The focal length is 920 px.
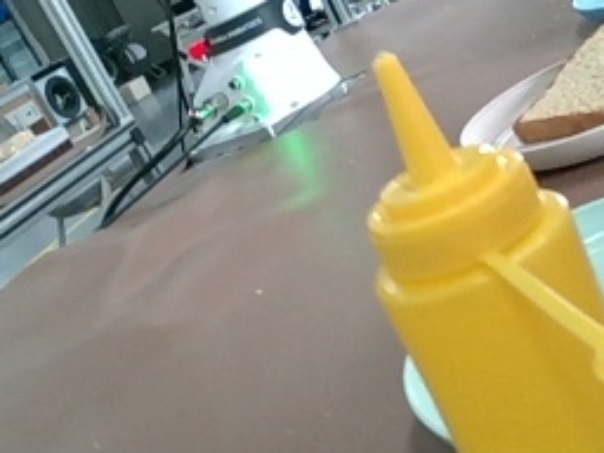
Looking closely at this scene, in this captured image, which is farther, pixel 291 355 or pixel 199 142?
pixel 199 142

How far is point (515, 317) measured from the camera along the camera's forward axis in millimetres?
183

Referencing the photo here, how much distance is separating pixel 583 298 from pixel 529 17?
95.0cm

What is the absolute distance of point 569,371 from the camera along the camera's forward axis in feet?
0.61

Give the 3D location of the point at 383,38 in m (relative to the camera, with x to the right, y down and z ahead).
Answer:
(0.132, -0.300, 1.449)

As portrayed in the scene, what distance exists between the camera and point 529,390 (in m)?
0.19

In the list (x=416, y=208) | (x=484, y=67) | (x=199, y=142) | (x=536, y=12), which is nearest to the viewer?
(x=416, y=208)

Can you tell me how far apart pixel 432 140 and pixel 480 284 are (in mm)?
35

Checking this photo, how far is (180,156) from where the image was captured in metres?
1.28

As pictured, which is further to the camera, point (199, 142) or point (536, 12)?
point (199, 142)

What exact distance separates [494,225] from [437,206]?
12 millimetres

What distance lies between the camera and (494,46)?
1.04 metres

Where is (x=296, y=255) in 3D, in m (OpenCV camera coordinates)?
(-0.003, 0.022, 0.696)

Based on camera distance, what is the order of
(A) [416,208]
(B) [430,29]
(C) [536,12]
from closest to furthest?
(A) [416,208], (C) [536,12], (B) [430,29]

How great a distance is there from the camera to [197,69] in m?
1.27

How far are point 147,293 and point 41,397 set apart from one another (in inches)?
5.47

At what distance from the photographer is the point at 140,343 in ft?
2.25

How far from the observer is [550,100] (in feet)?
2.16

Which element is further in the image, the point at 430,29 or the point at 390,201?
the point at 430,29

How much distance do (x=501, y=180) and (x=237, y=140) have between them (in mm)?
1026

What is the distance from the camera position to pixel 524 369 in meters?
0.19

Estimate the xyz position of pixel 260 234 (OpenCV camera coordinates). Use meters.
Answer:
(-0.034, 0.007, 0.794)

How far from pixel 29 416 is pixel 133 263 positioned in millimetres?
268
